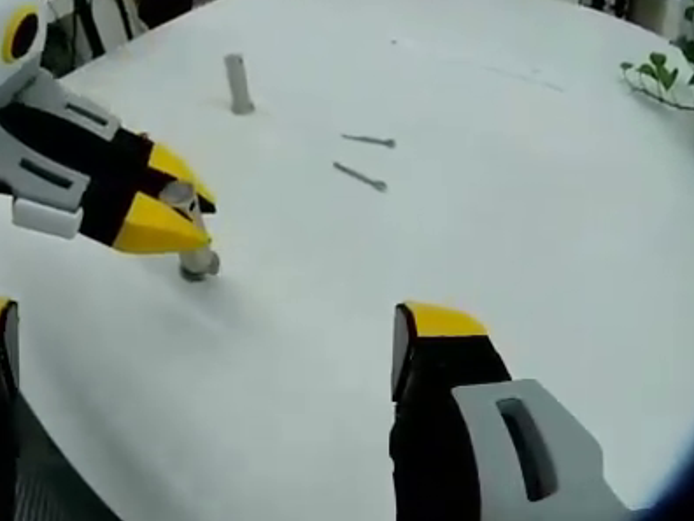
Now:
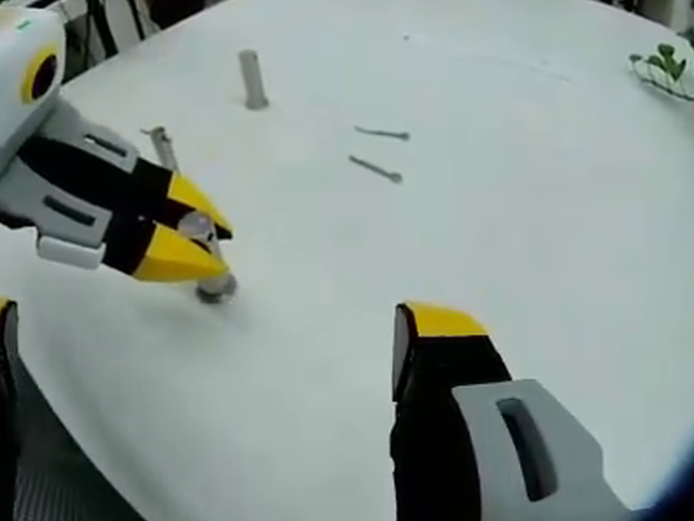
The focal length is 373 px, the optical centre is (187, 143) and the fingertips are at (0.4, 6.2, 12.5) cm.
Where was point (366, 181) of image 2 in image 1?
[350, 188]
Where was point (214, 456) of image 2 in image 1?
[203, 450]
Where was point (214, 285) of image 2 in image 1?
[198, 262]
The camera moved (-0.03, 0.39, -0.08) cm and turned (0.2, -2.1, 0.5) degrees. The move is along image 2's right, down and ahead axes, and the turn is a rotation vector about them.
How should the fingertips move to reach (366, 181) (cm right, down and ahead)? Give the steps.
In image 1: (350, 188)
Lens distortion: too large to triangulate
Estimated depth ≈ 26.9 cm
Right of the camera ≈ 14.0 cm
Down from the camera ≈ 3.0 cm
From the fingertips = (right, down, depth) − fingertips = (14.0, 3.0, 26.9) − (0.4, 6.2, 12.5) = (13.6, -3.2, 14.4) cm
Between the fingers? no
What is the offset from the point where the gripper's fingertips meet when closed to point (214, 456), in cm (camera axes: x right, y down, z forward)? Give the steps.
In image 1: (203, 450)
Lens distortion: too large to triangulate
Estimated depth ≈ 13.7 cm
Right of the camera ≈ 1.3 cm
Down from the camera ≈ 15.6 cm
From the fingertips = (right, down, depth) − fingertips = (1.3, 15.6, 13.7) − (0.4, 6.2, 12.5) = (0.9, 9.4, 1.2) cm
Between the fingers? no
